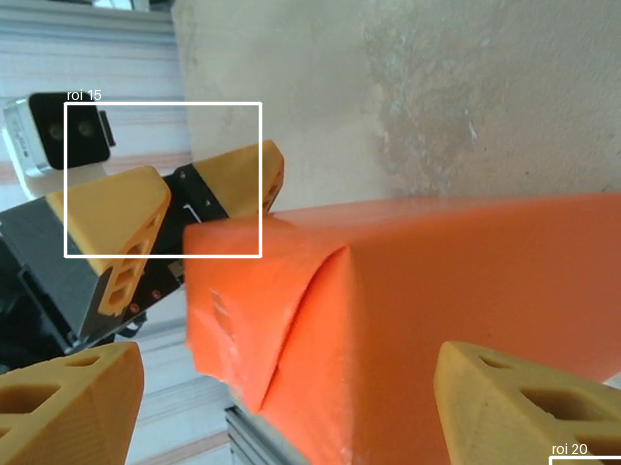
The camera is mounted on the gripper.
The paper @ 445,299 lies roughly 50 mm from the fingertips.
